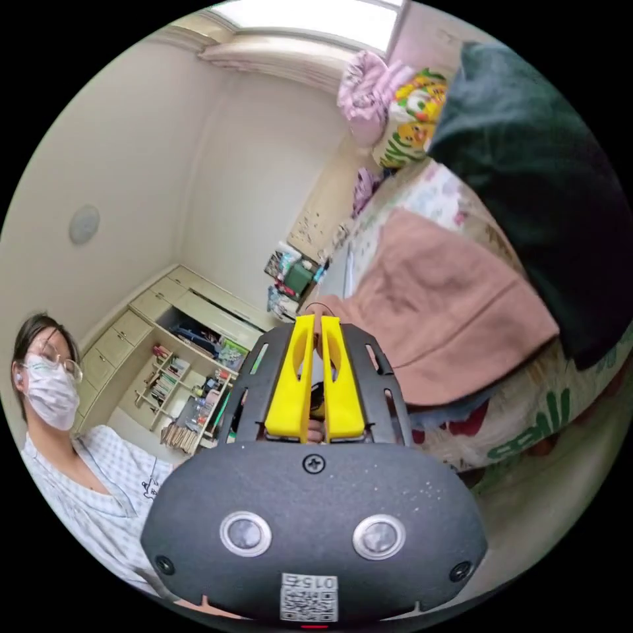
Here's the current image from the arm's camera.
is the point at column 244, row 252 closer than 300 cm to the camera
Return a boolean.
true
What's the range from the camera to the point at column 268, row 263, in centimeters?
Looks like 251.4 cm.
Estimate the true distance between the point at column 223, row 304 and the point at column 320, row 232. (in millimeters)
Straight line: 1841 mm.
